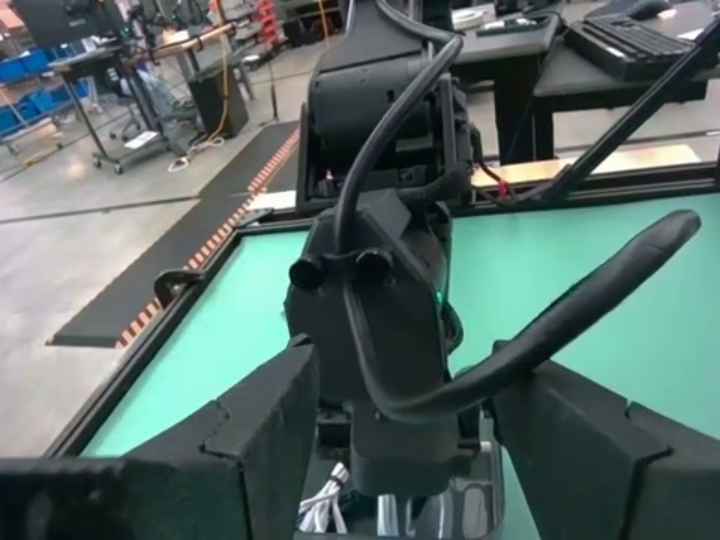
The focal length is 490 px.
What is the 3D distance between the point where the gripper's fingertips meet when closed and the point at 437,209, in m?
0.136

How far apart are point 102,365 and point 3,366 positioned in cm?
62.0

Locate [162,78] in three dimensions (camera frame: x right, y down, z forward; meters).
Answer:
(-1.979, -1.918, 4.874)

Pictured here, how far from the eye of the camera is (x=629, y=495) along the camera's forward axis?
60 millimetres

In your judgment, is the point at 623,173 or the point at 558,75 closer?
the point at 623,173

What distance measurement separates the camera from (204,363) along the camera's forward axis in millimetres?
602

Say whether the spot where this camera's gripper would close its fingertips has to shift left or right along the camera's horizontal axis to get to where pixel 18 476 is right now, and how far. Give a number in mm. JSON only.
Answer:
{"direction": "left", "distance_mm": 35}

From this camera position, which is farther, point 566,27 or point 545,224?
point 566,27

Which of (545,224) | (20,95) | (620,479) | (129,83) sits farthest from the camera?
(20,95)

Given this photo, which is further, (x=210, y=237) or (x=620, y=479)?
(x=210, y=237)

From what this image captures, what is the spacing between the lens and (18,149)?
18.877ft

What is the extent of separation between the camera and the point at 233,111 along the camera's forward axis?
4882mm

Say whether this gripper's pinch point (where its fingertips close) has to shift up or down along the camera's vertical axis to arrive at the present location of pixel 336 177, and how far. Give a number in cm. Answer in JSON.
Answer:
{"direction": "up", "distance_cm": 6.7}

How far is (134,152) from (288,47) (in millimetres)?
2227

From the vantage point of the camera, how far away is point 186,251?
303.8cm

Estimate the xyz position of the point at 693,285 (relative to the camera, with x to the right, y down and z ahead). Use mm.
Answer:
(376, 18, 541)

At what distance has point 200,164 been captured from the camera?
14.765ft

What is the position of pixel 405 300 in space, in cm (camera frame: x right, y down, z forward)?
(1.7, 1.1, 18.0)

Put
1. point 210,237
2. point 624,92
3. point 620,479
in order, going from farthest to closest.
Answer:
point 210,237, point 624,92, point 620,479

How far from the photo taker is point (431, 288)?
0.596ft

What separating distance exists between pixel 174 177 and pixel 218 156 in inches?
18.16

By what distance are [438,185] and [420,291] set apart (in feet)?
0.222

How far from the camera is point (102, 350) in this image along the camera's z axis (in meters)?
2.349

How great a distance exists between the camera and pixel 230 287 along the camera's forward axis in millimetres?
744

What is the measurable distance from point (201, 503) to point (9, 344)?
3.167 meters

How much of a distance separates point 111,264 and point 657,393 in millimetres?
3263

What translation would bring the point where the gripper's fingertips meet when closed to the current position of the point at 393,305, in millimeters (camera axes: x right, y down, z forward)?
(2, -7, 71)
